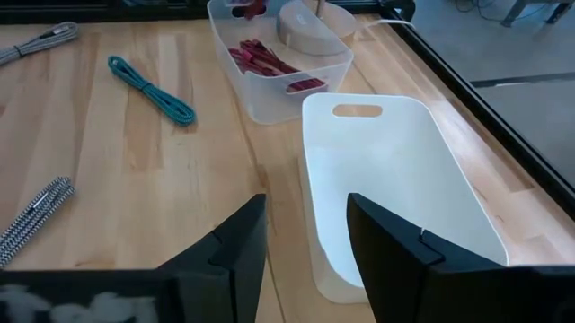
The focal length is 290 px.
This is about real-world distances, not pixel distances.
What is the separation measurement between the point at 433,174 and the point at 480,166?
0.443 feet

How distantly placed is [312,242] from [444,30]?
2.944 metres

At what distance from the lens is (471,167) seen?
0.380 meters

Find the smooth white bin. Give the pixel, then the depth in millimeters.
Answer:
(394, 194), 334 millimeters

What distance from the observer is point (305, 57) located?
1.580 feet

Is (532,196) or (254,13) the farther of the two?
(254,13)

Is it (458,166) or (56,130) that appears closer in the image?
(458,166)

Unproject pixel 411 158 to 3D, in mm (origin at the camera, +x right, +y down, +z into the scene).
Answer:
(145, -3, 338)

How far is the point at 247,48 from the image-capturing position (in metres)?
0.461

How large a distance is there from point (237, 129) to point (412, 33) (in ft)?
1.339

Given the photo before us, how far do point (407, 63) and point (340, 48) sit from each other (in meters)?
0.177

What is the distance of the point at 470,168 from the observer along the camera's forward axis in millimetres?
379

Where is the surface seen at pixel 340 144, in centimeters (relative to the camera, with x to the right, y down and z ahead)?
(6.8, -2.0, 36.0)

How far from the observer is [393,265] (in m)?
0.072

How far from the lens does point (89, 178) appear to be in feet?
1.008

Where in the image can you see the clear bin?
[269,81]

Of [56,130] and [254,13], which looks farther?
[254,13]

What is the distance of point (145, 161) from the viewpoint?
32.7 cm

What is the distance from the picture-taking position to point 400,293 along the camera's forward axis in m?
0.069
